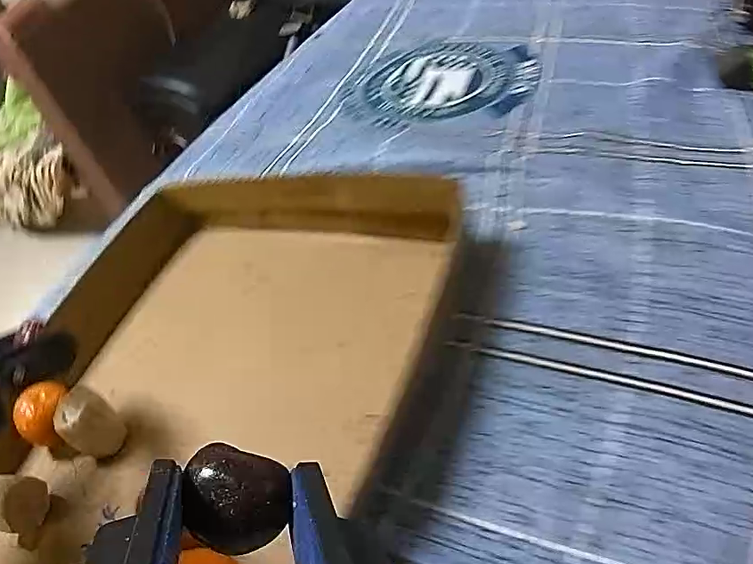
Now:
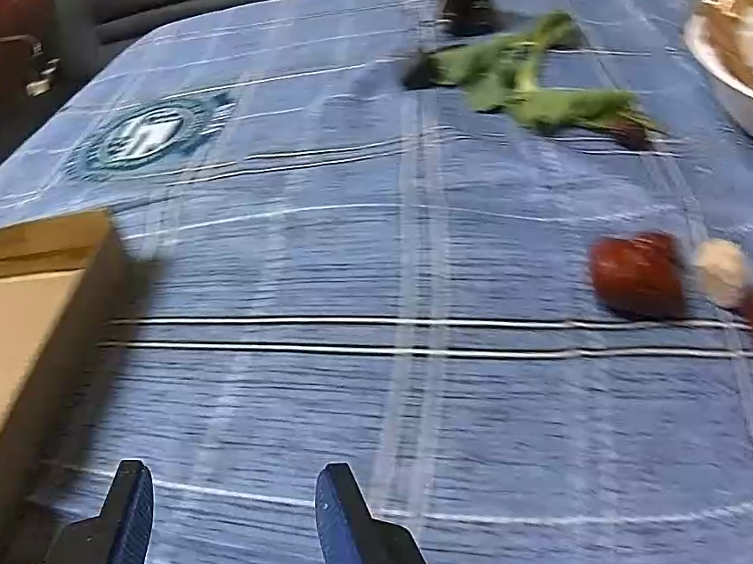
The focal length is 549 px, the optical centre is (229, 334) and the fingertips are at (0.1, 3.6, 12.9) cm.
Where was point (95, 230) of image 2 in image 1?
[434, 196]
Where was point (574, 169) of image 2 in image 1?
out of view
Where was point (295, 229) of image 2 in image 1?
[665, 242]
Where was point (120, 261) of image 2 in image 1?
[462, 237]
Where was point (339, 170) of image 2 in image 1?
[684, 174]
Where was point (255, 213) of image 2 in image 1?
[617, 211]
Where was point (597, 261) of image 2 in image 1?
out of view
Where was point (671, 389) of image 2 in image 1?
out of view
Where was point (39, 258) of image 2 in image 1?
[342, 216]
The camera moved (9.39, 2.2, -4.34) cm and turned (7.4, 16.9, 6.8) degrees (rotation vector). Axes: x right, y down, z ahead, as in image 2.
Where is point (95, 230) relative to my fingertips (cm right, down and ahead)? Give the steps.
Same point in image 1: (434, 196)
Lens distortion: too large to triangulate
Estimated depth ≈ 30.9 cm
Right of the camera ≈ -7.8 cm
Down from the camera ≈ -6.0 cm
From the fingertips = (right, down, depth) - fingertips = (-7.8, -6.0, 30.9) - (0.1, 3.6, 12.9) = (-7.9, -9.6, 18.0) cm
Would closing now pinch that exact spot? no
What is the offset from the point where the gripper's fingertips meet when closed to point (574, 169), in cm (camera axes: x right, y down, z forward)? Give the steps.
Same point in image 1: out of view, so can't triangulate
Estimated depth ≈ 24.3 cm
Right of the camera ≈ 18.6 cm
Down from the camera ≈ -8.9 cm
From the fingertips = (right, down, depth) - fingertips = (18.6, -8.9, 24.3) - (0.1, 3.6, 12.9) = (18.5, -12.5, 11.4) cm
Would closing now pinch that exact spot? no
